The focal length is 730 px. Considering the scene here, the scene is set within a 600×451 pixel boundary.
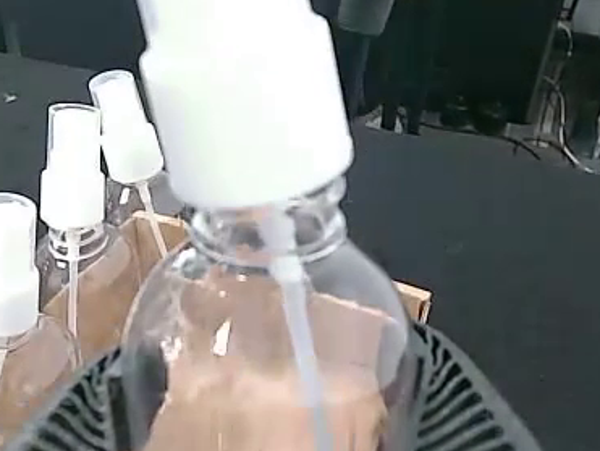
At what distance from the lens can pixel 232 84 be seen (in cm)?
9.0

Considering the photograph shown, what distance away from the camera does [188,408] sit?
10.4cm

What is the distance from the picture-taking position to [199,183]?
96 mm

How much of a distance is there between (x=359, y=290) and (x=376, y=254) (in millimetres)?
292

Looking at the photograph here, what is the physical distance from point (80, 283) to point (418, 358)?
196mm

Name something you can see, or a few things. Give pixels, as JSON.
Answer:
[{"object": "clear round plastic bottle", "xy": [259, 390]}]

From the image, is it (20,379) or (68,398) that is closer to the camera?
(68,398)

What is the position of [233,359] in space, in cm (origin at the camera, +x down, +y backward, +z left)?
(1.9, -10.3, 0.9)

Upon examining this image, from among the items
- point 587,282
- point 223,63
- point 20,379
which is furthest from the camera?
point 587,282

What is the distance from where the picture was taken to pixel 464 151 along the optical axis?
46.3 cm

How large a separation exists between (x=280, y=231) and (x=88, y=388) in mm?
37

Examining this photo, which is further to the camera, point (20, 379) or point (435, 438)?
point (20, 379)

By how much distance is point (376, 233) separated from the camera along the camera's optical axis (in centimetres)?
40.9

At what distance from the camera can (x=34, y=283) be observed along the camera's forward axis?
0.770ft

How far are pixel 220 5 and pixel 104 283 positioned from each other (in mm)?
220

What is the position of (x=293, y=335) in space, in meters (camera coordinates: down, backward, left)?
(0.015, -0.103, 0.001)

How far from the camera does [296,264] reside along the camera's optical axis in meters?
0.103

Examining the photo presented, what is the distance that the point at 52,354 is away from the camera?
245 millimetres
